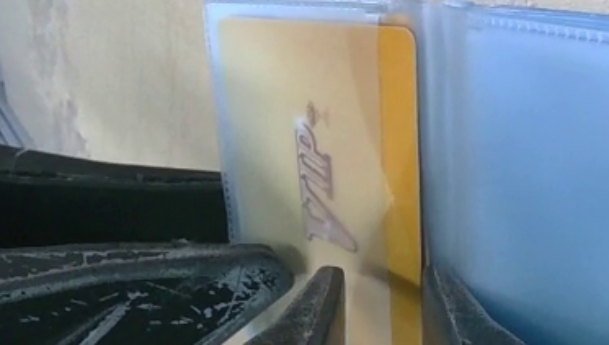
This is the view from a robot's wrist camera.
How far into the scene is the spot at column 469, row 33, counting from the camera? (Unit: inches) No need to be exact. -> 5 in.
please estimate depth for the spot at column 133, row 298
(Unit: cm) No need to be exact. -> The camera is 15 cm from the spot at column 133, row 298.
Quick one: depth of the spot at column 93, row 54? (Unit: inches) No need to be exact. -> I'd say 14 in.
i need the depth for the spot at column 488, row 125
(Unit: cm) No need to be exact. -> I'd say 12 cm.
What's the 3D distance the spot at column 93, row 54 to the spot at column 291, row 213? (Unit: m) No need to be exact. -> It comes to 0.22 m.
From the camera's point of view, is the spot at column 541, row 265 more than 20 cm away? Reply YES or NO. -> NO
